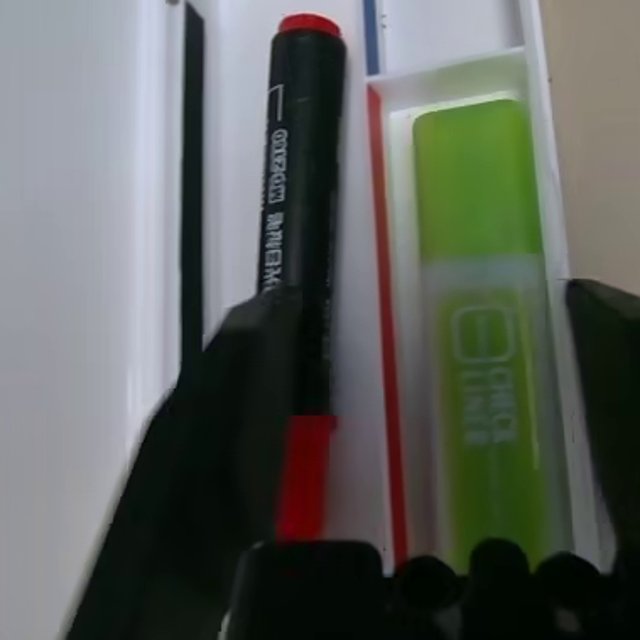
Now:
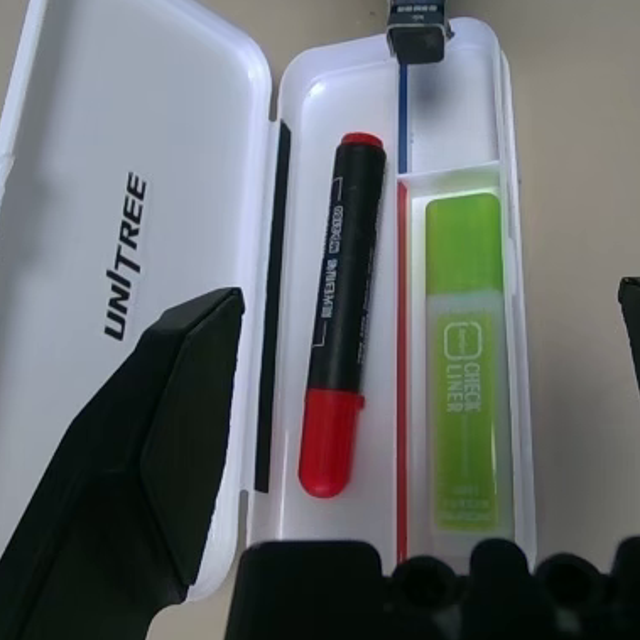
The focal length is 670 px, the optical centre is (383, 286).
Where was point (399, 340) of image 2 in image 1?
[384, 328]
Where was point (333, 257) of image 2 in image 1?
[276, 210]
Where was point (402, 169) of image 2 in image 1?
[373, 68]
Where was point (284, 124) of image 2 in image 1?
[192, 8]
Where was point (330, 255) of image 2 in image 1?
[271, 207]
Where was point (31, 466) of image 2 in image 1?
out of view
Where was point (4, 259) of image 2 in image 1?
out of view
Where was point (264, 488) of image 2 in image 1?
hidden
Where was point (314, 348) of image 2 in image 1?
hidden
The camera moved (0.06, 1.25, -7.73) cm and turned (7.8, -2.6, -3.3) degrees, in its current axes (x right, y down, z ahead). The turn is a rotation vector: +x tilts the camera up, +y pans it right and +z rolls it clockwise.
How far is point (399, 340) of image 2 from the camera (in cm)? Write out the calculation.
In image 1: (384, 328)
Lens distortion: small
With the camera's turn undone = (384, 328) rotated by (-7.8, 2.6, 3.3) degrees = (410, 422)
Parallax in y = 422 - 340 = 82 px
Pixels from centre = 422 - 286 = 136 px
Depth = (focal length × move down - pixels from centre × move ahead) / parallax = (670 × 1.25 - 136 × (-7.73)) / 82 = (837.5 - (-1051.28)) / 82 = 1888.78 / 82 = 23.0 cm
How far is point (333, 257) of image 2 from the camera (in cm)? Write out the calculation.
In image 1: (276, 210)
Lens distortion: small
With the camera's turn undone = (276, 210) rotated by (-7.8, 2.6, 3.3) degrees = (309, 297)
Parallax in y = 297 - 257 = 40 px
Pixels from centre = 297 - 286 = 11 px
Depth = (focal length × move down - pixels from centre × move ahead) / parallax = (670 × 1.25 - 11 × (-7.73)) / 40 = (837.5 - (-85.03)) / 40 = 922.53 / 40 = 23.1 cm
